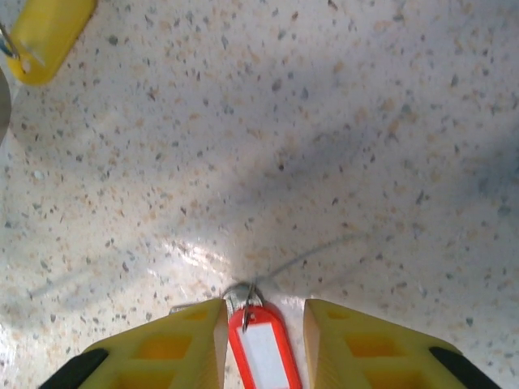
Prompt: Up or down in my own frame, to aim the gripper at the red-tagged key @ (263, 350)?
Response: down

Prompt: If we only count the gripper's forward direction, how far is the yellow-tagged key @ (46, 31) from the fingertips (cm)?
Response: 6.3 centimeters

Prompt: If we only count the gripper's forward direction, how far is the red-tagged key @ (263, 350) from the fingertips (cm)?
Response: 1.6 centimeters

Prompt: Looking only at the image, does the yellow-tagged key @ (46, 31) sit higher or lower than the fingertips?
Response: higher

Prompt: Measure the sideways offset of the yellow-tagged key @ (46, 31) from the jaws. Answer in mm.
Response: 81 millimeters to the left

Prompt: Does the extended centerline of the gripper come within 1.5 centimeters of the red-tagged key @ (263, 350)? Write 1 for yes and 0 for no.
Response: 0

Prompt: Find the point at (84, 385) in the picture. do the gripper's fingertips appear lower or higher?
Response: higher

